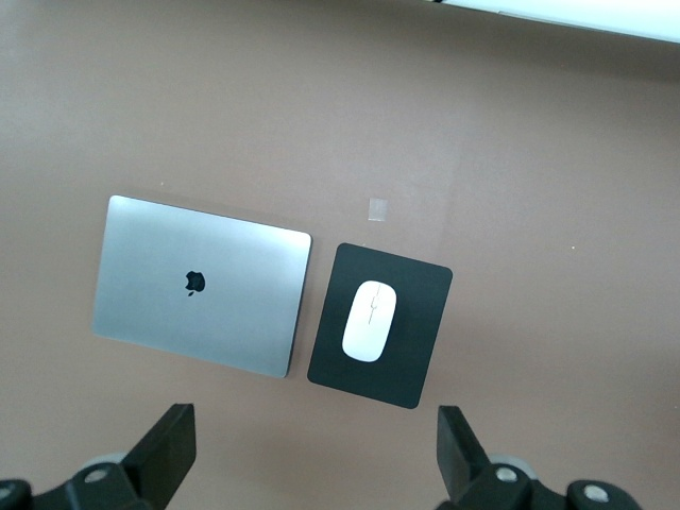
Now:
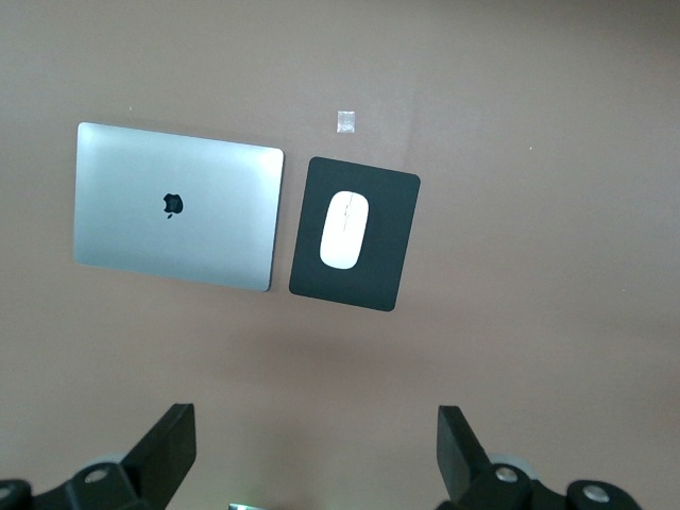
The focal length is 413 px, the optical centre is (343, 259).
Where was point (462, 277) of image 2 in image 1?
[493, 379]
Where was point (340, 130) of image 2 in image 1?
[371, 217]
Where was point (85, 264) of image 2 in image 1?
[102, 334]
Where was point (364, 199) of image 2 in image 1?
[393, 290]
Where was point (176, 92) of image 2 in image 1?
[208, 171]
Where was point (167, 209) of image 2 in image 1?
[189, 287]
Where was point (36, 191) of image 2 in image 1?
[63, 259]
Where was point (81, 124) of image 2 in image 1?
[112, 197]
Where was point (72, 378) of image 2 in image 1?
[77, 451]
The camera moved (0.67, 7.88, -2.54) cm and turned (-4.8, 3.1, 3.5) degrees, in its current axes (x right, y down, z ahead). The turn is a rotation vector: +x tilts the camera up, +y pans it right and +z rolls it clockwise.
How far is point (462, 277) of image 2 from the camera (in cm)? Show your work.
Same point in image 1: (493, 379)
Lens distortion: small
Without the rotation = (493, 379) rotated by (4.8, -3.1, -3.5) degrees = (471, 332)
Disparity in y = 332 - 277 = 55 px
Pixels from centre = 332 - 259 = 73 px
Depth = (focal length * move down - pixels from centre * move ahead) / disparity = (413 * 7.88 - 73 * (-2.54)) / 55 = (3254.44 - (-185.42)) / 55 = 3439.86 / 55 = 62.5 cm
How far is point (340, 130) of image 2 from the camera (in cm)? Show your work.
Same point in image 1: (371, 217)
Lens distortion: small
Without the rotation = (371, 217) rotated by (4.8, -3.1, -3.5) degrees = (345, 181)
Disparity in y = 181 - 130 = 51 px
Pixels from centre = 181 - 259 = -78 px
Depth = (focal length * move down - pixels from centre * move ahead) / disparity = (413 * 7.88 - (-78) * (-2.54)) / 51 = (3254.44 - 198.12) / 51 = 3056.32 / 51 = 59.9 cm
